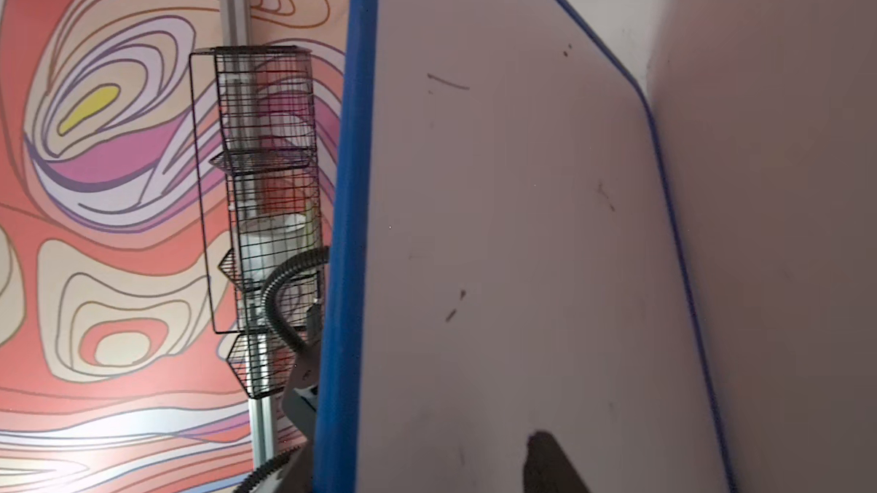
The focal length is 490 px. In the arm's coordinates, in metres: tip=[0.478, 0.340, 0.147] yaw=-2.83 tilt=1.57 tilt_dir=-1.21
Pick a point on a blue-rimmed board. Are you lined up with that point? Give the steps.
Blue-rimmed board: at (484, 360)
Spot straight below the gripper: (447, 463)
Offset right in the picture ≈ 0.006 m
Offset up in the picture ≈ 0.019 m
Picture right, in the arm's axes = (cos(yaw), sin(yaw)) = (cos(-2.83), sin(-2.83)) = (-0.952, -0.307)
Picture up, in the arm's axes = (-sin(yaw), cos(yaw)) = (0.307, -0.952)
Move = offset right × picture right + offset up × picture up = 0.006 × (-0.952, -0.307) + 0.019 × (0.307, -0.952) = (0.000, -0.020) m
Target = tip + move = (0.478, 0.340) + (0.000, -0.020) = (0.478, 0.320) m
Distance to move = √(0.000² + (-0.020)²) = 0.02000 m
Lined up (within 0.02 m)? 0.02000 ≥ 0.02, so no
